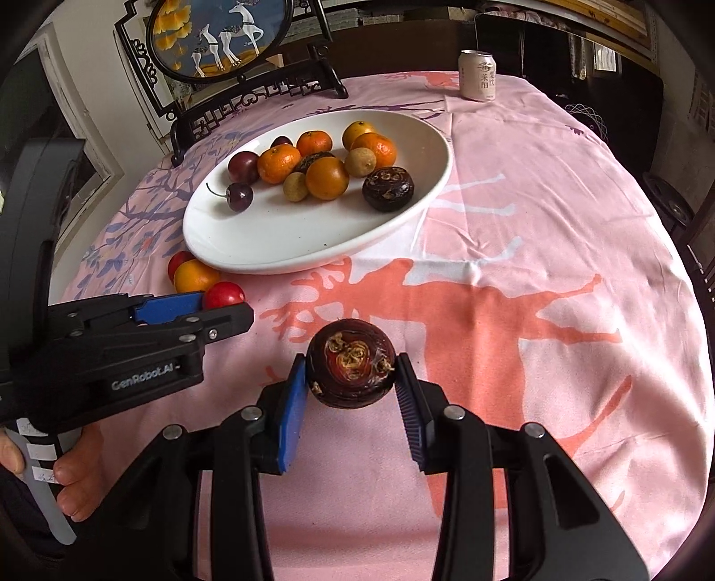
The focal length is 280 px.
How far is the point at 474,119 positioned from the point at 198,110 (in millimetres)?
541

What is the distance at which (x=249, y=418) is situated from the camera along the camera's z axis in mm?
73

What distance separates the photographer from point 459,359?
0.14 m

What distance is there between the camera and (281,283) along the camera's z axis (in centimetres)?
19.2

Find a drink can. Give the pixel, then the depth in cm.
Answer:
(478, 76), 30.3 cm

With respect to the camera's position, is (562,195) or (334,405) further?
(562,195)

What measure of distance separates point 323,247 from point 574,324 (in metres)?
0.17

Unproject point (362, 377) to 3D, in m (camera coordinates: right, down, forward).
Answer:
(0.003, 0.034, 0.106)

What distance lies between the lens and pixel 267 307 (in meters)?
0.18

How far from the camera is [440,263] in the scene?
0.18m

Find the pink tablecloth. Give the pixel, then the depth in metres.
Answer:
(514, 250), 0.168 metres

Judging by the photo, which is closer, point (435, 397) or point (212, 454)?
point (212, 454)

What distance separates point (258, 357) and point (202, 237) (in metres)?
0.12

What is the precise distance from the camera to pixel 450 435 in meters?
0.07

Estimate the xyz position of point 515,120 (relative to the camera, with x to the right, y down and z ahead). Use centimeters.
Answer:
(21.8, -23.0, 26.9)

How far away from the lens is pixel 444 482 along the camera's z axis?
104 mm

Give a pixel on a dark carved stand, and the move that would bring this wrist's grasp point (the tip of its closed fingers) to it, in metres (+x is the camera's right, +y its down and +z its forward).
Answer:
[250, 96], offset (-0.222, -0.453, 0.318)

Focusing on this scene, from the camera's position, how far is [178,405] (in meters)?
0.15

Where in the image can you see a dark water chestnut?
(351, 369)

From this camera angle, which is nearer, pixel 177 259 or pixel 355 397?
pixel 355 397

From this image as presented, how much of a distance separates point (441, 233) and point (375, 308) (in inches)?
3.01
